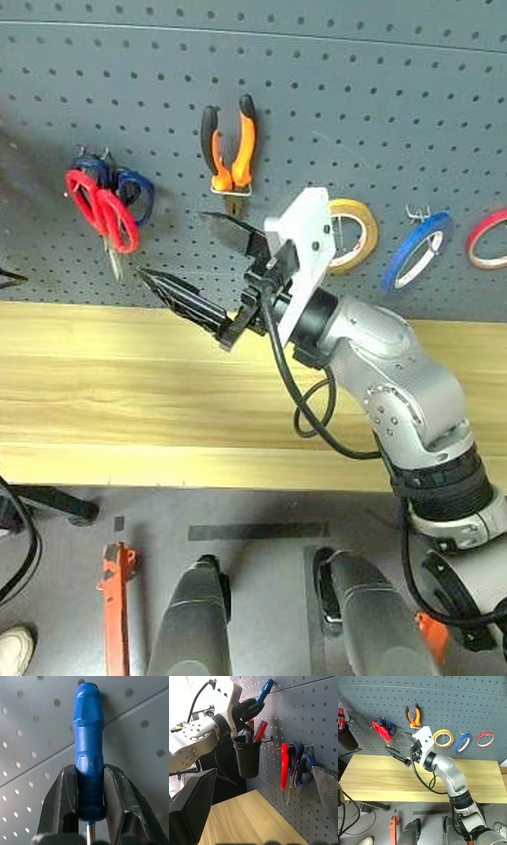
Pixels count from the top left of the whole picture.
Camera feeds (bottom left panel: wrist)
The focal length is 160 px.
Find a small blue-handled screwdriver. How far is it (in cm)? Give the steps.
Location: (88, 739)
Opposite edges: (88, 682), (89, 821)
Span in the image = sqrt((89 - 88)**2 + (821 - 682)**2) = 139 px
Real span ~ 8.4 cm
Distance = focal length * real span / span in the image = 160 * 8.4 / 139 = 9.7 cm
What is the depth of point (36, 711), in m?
0.13
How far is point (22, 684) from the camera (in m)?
0.13
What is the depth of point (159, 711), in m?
0.10
